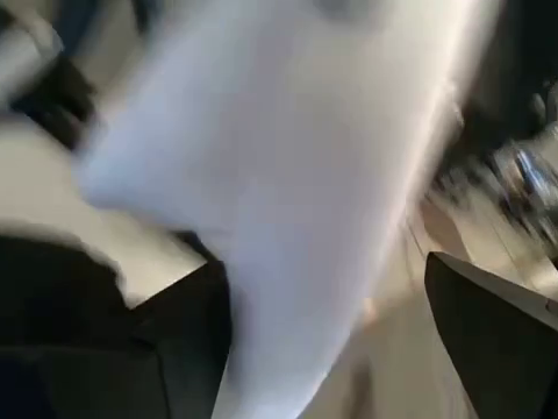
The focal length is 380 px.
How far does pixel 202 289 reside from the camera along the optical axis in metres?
0.080

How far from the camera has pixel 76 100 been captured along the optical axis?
1.456 feet

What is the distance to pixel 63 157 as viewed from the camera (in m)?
0.439

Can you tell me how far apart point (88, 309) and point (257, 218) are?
229 millimetres

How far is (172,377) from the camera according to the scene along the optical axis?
2.62 inches

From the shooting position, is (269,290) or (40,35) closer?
(269,290)

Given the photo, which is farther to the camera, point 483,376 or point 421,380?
point 421,380

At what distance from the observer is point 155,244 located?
439mm

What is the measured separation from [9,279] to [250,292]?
0.214m

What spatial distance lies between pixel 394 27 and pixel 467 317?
66mm

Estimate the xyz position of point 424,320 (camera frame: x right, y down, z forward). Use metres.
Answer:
(0.137, 0.104, 0.342)

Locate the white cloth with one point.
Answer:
(294,175)

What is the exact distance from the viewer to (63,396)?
0.133 ft

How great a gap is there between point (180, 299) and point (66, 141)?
1.460 ft

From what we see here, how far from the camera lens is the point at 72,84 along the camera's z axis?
44.3 centimetres

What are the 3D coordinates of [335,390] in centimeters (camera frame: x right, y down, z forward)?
(5.4, 17.2, 35.0)

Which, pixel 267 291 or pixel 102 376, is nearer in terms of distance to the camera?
pixel 102 376

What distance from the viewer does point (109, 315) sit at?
0.920 ft
